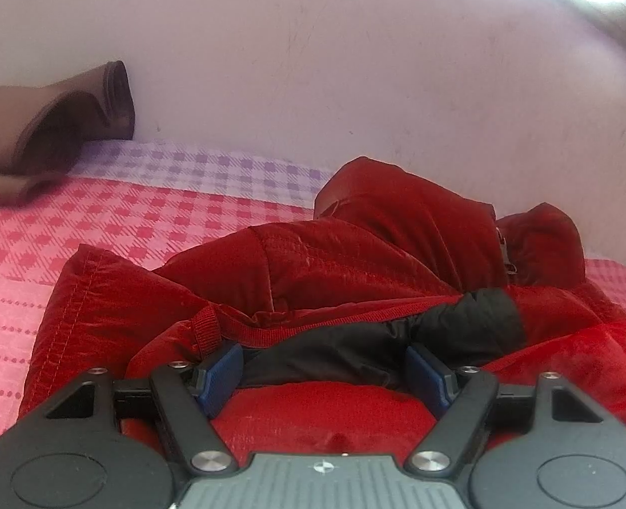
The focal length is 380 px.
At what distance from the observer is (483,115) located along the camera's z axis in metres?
0.39

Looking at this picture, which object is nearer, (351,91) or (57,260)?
(57,260)

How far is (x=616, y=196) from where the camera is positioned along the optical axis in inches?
16.21

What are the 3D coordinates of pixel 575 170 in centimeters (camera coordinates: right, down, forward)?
(34.9, -11.5, 40.4)

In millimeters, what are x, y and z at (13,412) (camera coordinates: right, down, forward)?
(-126, 65, 109)

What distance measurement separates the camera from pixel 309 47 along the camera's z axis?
0.35 m

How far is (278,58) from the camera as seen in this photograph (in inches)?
14.06

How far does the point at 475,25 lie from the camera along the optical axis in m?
0.34

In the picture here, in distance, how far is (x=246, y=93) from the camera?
374 millimetres

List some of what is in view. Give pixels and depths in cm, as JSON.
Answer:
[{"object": "checked bedspread", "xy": [51, 229], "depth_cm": 21.2}]

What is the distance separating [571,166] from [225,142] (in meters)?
0.44

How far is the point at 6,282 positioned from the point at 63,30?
0.34 metres

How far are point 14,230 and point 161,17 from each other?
27.3 centimetres

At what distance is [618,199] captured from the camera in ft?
1.35

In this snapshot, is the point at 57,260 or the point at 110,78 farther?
the point at 110,78

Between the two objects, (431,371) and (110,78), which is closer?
(431,371)

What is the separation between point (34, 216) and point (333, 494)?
0.892 ft

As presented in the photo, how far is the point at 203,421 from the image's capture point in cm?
7.3
